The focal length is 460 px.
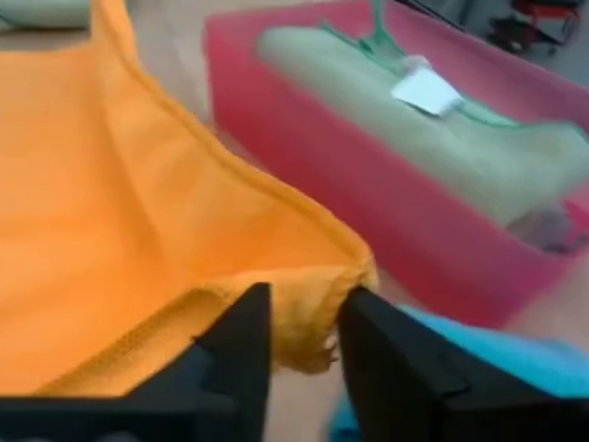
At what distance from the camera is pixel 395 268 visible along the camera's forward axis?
0.246 m

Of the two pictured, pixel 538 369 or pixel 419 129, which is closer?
pixel 538 369

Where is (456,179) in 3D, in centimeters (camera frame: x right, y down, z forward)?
(7.9, -2.0, 23.3)

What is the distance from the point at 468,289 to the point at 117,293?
0.161 meters

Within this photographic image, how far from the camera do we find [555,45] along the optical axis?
3261 millimetres

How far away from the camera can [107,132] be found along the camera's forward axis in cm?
29.5

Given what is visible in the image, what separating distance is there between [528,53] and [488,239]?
3.421 meters

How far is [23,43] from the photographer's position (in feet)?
1.212

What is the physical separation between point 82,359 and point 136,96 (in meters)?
0.127

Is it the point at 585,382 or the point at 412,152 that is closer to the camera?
the point at 585,382

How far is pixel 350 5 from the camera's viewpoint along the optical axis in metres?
0.376

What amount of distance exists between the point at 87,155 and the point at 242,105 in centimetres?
10.2

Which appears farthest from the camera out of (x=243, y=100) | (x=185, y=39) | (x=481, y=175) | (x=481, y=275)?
(x=185, y=39)

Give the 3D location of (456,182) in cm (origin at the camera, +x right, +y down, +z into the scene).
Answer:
(7.9, -1.9, 23.2)

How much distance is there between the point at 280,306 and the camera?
10.4 cm

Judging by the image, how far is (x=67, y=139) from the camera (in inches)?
11.24

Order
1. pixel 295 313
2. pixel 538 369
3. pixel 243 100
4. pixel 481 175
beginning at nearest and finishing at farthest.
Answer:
1. pixel 295 313
2. pixel 538 369
3. pixel 481 175
4. pixel 243 100

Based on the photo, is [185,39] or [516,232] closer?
[516,232]

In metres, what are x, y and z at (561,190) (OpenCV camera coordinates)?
(0.128, -0.015, 0.233)

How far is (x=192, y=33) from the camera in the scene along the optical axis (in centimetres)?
44.0

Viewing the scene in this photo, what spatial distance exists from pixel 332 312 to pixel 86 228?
0.176 meters

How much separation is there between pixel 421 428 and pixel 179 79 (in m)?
0.356

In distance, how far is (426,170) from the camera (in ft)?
0.789
